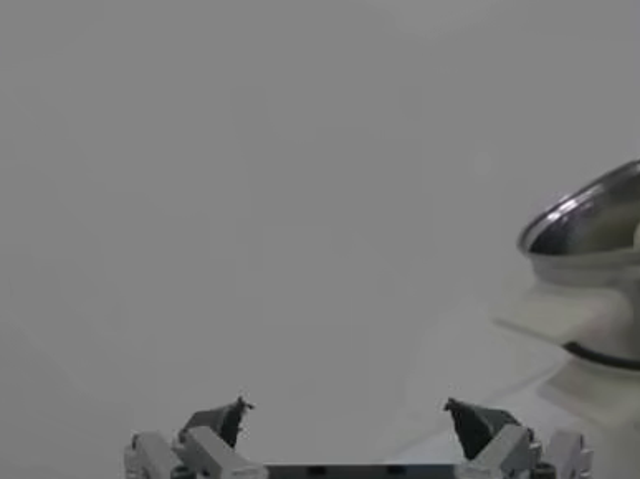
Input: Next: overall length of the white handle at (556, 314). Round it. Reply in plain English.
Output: The object referred to as the white handle at (556, 314) is roughly 7 centimeters long.
